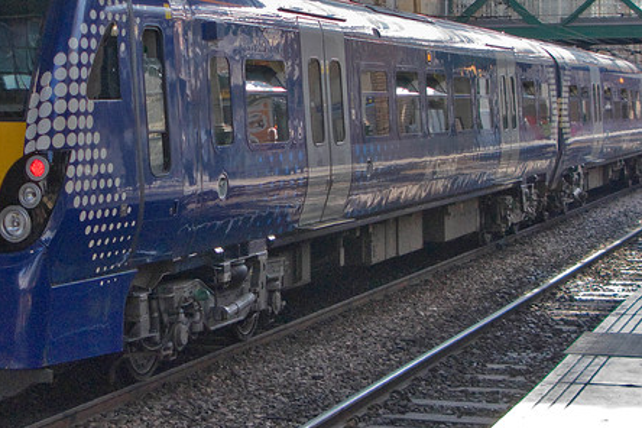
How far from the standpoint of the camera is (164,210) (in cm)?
808

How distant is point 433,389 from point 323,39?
3566mm

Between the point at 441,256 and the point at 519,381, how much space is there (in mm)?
7497

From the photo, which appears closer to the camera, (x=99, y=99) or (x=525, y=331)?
(x=99, y=99)

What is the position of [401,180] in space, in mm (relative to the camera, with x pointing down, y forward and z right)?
(-357, 12809, 835)

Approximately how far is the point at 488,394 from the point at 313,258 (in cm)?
351

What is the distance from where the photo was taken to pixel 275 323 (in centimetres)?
1121

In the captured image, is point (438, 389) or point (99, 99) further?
point (438, 389)

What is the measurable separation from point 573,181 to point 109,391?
588 inches

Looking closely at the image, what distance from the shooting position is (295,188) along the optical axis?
10.2 meters

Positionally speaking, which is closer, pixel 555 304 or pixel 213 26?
pixel 213 26

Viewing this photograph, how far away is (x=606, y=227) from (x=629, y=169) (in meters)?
10.3

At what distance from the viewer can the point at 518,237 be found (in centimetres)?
1840

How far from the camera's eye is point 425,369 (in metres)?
9.42

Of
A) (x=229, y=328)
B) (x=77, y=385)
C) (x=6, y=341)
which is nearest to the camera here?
(x=6, y=341)

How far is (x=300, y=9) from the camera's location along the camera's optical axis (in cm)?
1068

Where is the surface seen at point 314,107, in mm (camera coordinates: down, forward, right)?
(-926, 10615, -57)

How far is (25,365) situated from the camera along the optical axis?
699 centimetres

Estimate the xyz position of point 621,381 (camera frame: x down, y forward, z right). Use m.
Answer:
(1.13, 8.43, 2.02)

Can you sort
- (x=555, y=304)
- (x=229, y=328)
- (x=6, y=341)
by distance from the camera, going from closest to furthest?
(x=6, y=341)
(x=229, y=328)
(x=555, y=304)

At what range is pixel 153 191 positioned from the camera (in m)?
7.95

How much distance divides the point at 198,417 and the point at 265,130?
262 centimetres

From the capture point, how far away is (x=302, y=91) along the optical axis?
34.1 ft
